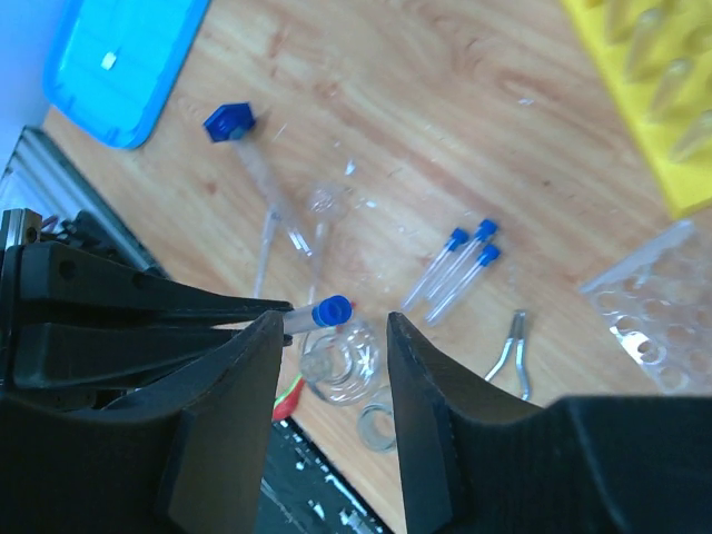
When listing objects in order starting from the image's left edge, does the blue cap @ (230,121) come before or after the gripper?

before

As seen from the camera, a string stretched from the blue cap @ (230,121) to the gripper would run in which direction, left or right?

right

Scanning the photo from its right edge to its left, does the centre come after or before the yellow holed tube rack @ (649,39)?

after

